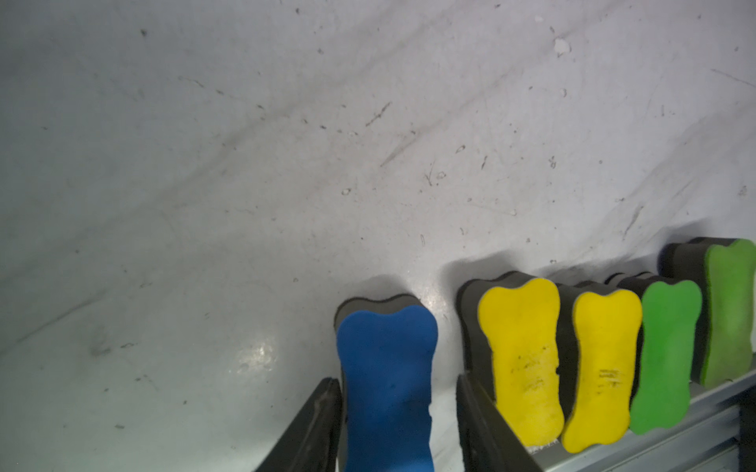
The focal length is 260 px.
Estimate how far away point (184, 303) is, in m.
0.092
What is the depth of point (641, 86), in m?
0.125
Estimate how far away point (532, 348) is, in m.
0.104
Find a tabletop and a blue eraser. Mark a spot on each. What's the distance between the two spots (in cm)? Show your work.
Tabletop: at (204, 203), depth: about 9.0 cm
Blue eraser: at (386, 408), depth: about 8.8 cm
Gap across the image: about 8.9 cm
Depth gap = 9.0 - 8.8 = 0.2 cm
Distance = sqrt(gap across the image^2 + depth gap^2) = sqrt(8.9^2 + 0.2^2) = 8.9 cm
